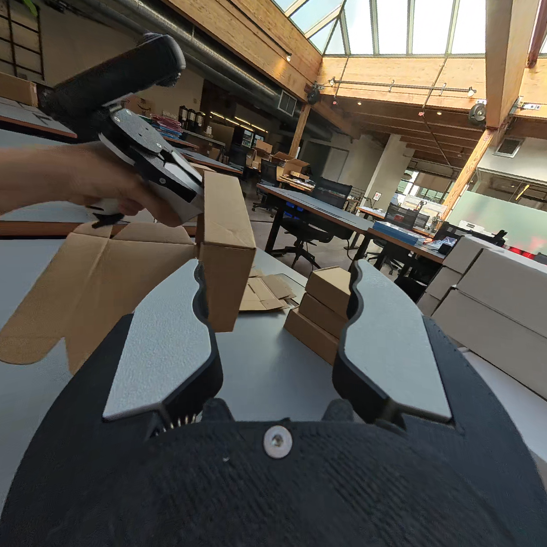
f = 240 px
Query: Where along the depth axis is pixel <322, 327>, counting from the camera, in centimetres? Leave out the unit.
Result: 44.7
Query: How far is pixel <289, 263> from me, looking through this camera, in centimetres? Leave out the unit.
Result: 290.4
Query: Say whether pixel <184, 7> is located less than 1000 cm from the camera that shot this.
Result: yes
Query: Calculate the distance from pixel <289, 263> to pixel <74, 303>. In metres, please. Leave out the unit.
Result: 2.724
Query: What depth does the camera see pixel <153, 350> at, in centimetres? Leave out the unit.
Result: 7.4
